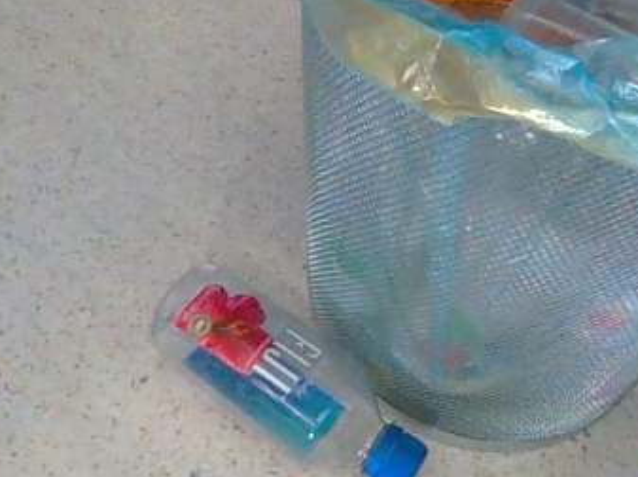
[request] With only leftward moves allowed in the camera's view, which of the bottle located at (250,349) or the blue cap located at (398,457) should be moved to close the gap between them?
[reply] the blue cap
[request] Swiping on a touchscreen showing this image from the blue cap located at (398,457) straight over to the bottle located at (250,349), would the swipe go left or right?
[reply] left
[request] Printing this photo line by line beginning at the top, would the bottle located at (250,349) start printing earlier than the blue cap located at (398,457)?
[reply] yes
